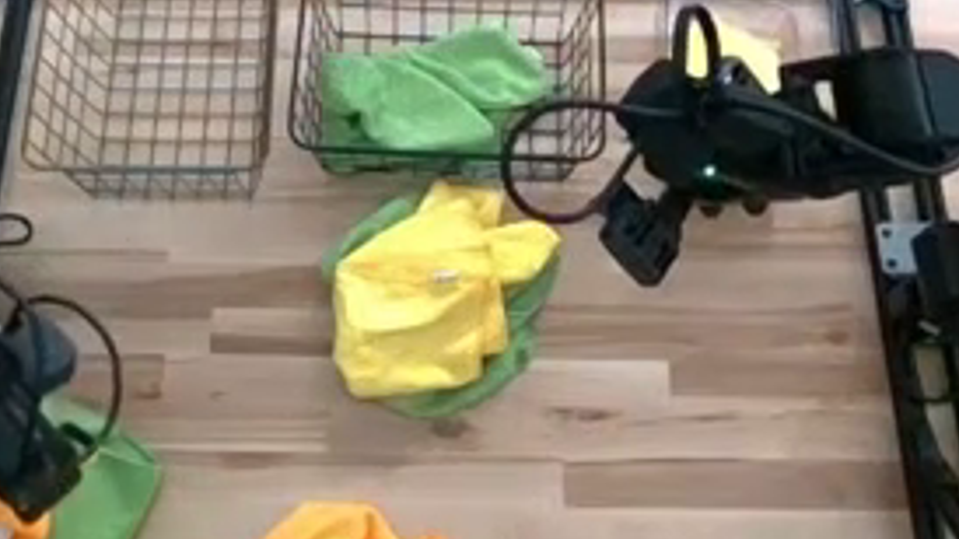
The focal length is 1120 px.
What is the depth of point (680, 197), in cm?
77.9
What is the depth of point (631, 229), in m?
0.748
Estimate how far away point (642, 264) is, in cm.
75.3
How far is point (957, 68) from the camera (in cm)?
64.5
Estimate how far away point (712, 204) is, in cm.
78.0
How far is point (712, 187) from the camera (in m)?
0.750
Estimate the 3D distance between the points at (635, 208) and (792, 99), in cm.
13.6
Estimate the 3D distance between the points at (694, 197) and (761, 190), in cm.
6.2
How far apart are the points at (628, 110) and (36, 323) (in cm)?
49.4
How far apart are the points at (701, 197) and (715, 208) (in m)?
0.021
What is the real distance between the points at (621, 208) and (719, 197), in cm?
6.6
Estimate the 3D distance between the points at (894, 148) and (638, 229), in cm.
17.8
